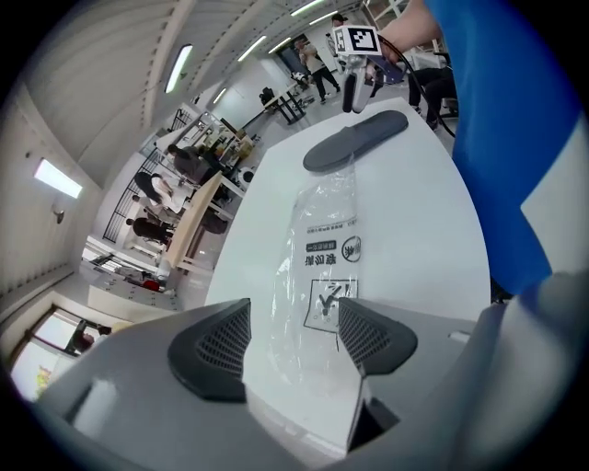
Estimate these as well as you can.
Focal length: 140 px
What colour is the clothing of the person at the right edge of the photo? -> Blue
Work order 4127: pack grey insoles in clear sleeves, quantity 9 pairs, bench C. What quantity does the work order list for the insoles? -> The work order lists 9 pairs.
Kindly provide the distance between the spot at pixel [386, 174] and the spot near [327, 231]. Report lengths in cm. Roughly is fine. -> 16 centimetres
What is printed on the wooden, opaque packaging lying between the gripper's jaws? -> The packaging is clear plastic, not wooden or opaque.
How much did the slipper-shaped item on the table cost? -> The photo can't tell us its price.
